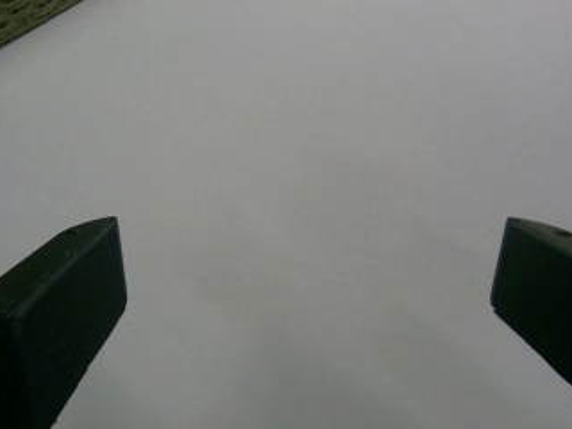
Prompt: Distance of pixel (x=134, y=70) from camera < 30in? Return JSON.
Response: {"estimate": true}

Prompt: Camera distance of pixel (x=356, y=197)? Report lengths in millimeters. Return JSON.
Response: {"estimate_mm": 227}

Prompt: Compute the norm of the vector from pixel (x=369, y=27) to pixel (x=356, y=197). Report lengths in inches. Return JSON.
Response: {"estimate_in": 6.6}

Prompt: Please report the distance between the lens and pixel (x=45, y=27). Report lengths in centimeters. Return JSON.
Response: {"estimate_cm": 36.6}

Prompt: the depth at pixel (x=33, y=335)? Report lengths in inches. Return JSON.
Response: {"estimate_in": 2.4}

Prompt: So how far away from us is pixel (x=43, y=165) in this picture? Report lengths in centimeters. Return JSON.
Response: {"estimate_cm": 26.5}

